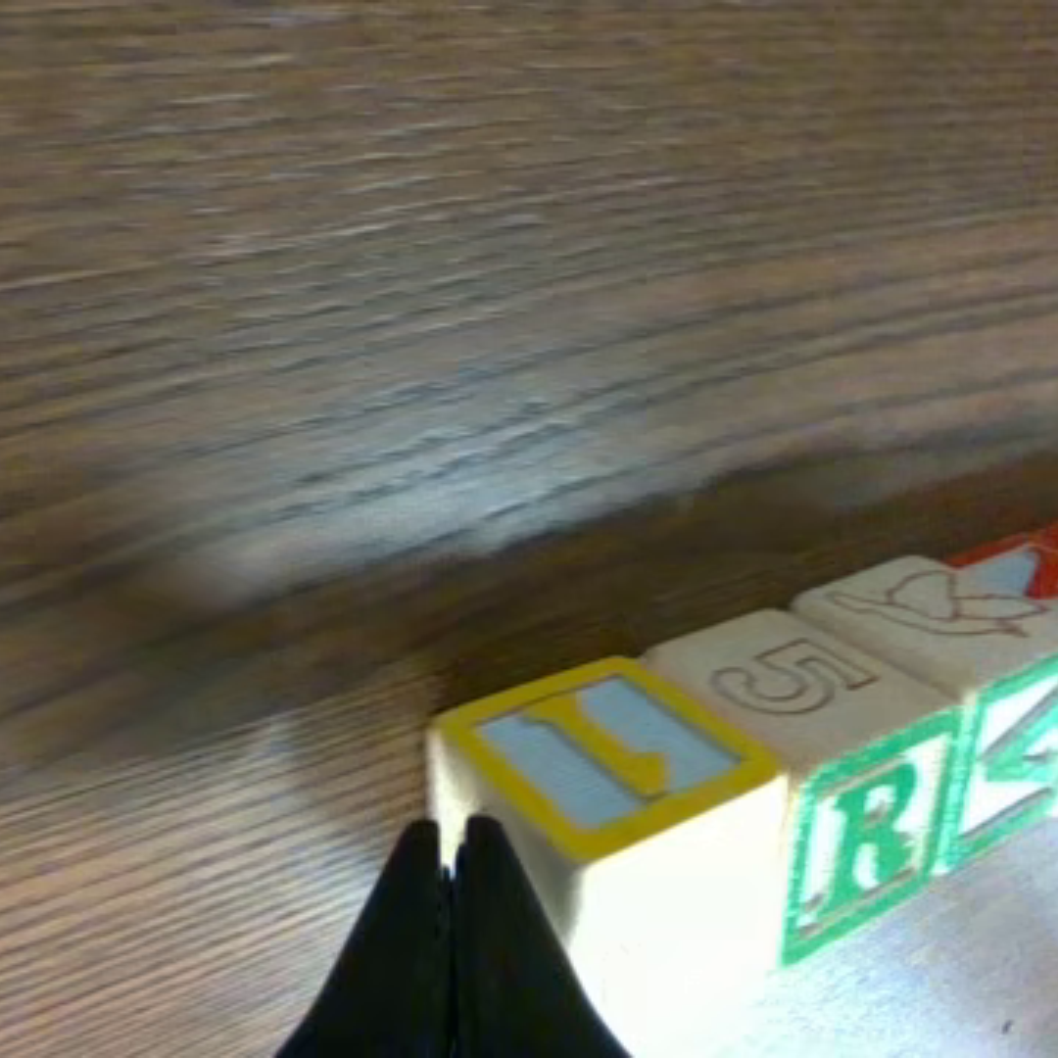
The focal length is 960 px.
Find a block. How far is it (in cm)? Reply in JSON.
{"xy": [859, 730], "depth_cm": 11.2}
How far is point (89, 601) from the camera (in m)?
0.090
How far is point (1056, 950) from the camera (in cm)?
24.6
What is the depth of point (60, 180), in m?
0.078
